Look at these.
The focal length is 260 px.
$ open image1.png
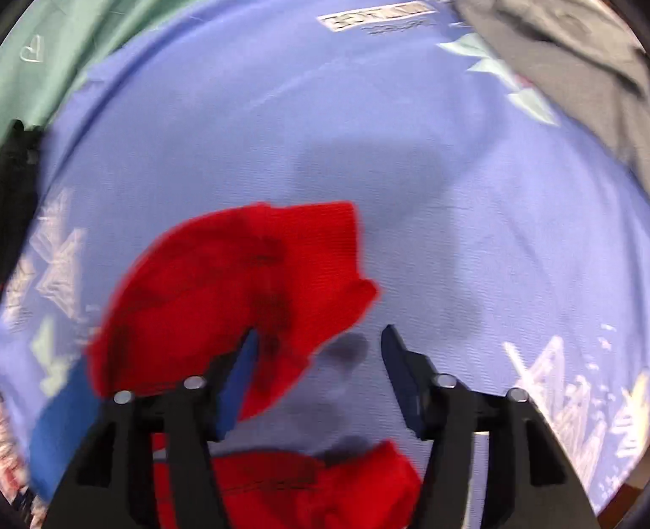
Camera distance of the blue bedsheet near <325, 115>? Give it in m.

Maybe 0.164 meters.

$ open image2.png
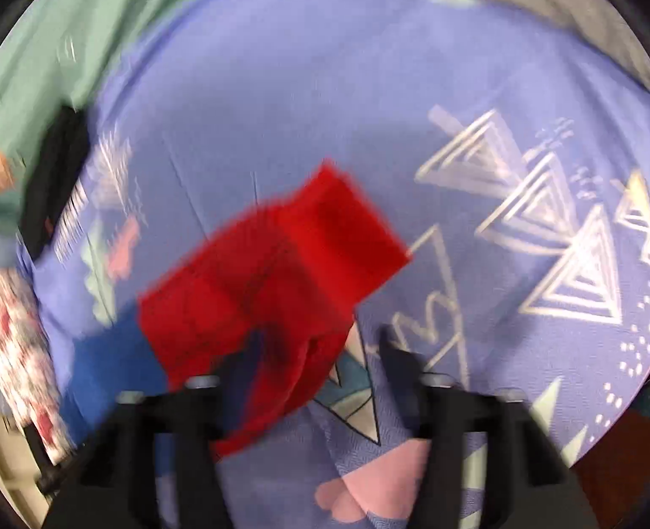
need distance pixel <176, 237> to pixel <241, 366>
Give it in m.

Around 0.165 meters.

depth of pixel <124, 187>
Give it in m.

About 0.238 meters from the camera.

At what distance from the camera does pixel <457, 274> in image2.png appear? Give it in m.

The depth is 0.151 meters.

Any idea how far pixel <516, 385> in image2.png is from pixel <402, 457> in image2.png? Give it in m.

Just about 0.088 meters.

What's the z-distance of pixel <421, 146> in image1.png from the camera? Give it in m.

Close to 0.156 meters.

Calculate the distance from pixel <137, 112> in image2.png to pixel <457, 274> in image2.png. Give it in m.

~0.410 meters

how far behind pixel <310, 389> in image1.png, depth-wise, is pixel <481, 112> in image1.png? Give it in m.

About 0.023 meters further away.

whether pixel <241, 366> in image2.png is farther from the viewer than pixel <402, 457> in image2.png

Nope

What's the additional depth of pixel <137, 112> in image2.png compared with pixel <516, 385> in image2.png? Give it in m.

I'd say 0.122 meters.

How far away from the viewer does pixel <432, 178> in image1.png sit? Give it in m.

Around 0.152 meters.

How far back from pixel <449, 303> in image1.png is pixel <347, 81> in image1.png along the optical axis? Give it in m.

I'd say 0.026 meters.

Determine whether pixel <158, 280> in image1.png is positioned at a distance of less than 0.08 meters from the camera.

Nope

